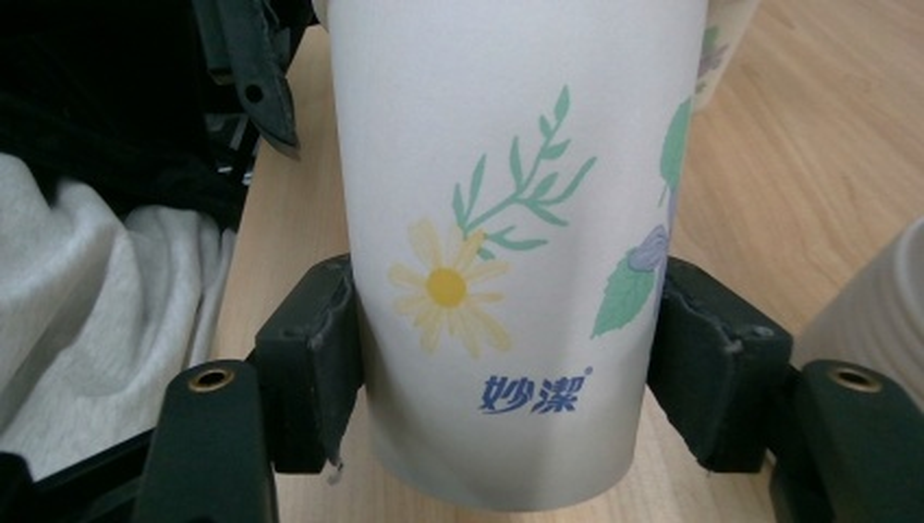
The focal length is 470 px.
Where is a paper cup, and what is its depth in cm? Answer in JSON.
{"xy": [515, 99], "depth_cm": 5.9}
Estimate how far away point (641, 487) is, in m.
0.182
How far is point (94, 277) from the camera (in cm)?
22.7
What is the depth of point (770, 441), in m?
0.069
